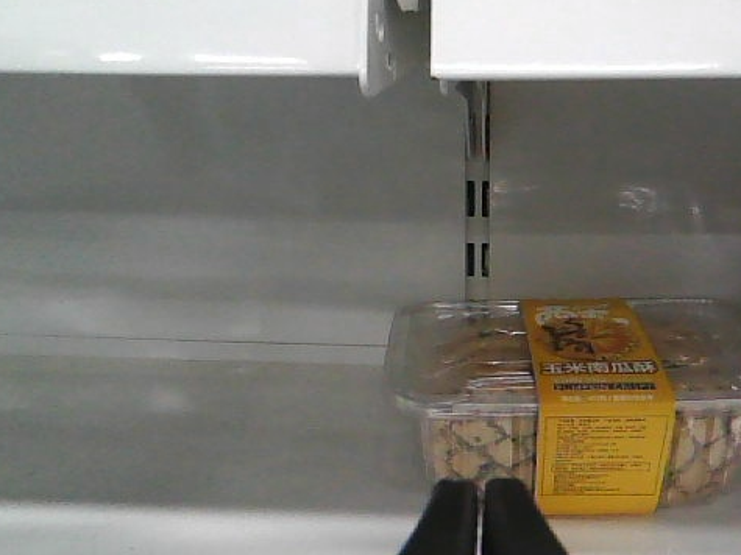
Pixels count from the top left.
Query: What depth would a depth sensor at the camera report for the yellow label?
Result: 42.6 cm
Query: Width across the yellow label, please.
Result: 7.4 cm
